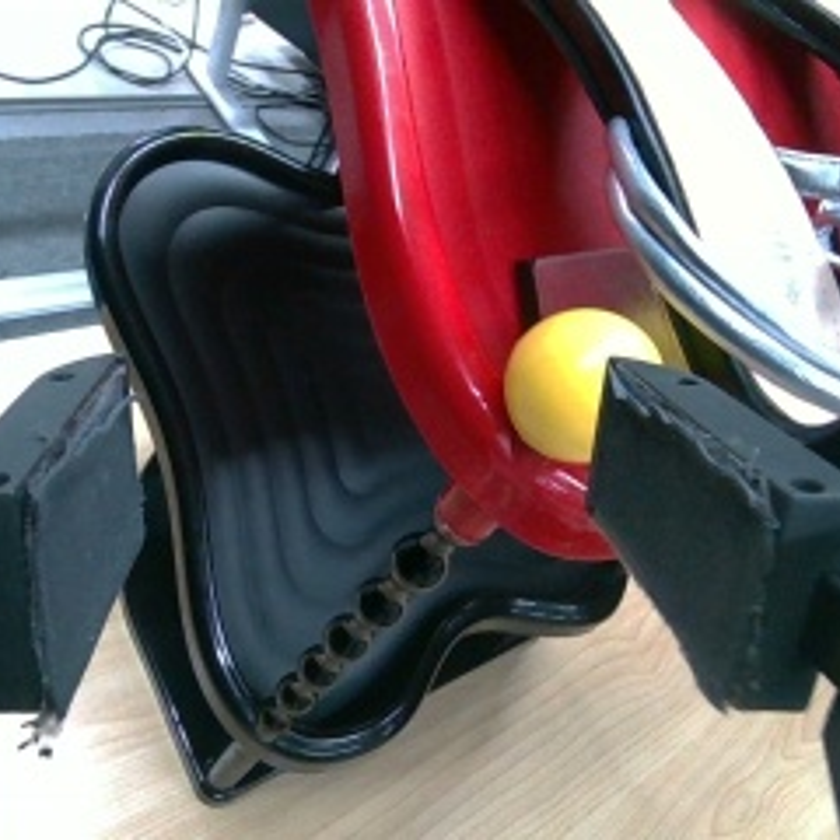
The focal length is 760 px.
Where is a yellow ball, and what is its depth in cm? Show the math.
Pixel: (568, 344)
Edges: (525, 438), (615, 313)
Size in pixels = √((615 - 525)² + (438 - 313)²) = 154 px
Actual size ≈ 3.0 cm
Distance = focal length × actual size / size in pixels = 760 × 3.0 / 154 = 14.8 cm
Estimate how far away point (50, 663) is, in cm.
7.9
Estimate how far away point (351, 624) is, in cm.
24.6
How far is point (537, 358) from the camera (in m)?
0.150
